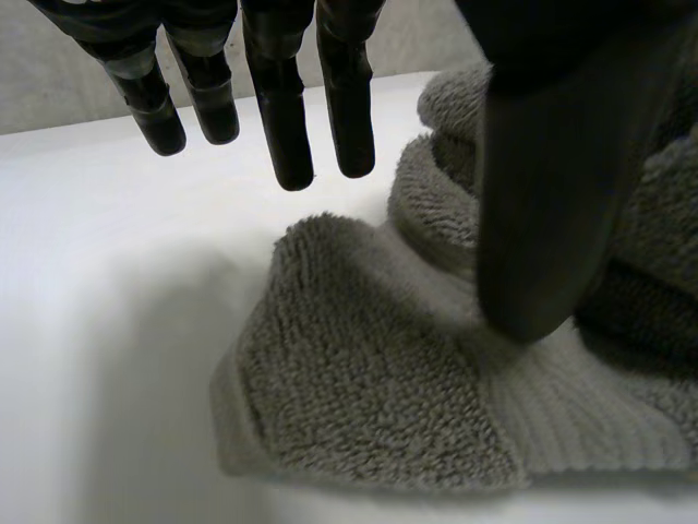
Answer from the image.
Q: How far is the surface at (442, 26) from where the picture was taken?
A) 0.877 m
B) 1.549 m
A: A
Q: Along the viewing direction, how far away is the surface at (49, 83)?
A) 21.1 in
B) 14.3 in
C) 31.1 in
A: A
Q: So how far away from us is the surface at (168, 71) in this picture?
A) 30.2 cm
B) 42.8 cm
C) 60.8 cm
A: C
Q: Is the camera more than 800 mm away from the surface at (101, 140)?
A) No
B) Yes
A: A
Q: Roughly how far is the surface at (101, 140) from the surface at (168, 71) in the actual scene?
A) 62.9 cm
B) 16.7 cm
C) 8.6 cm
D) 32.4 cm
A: B
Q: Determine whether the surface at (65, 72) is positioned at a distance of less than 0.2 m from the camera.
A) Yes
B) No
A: B
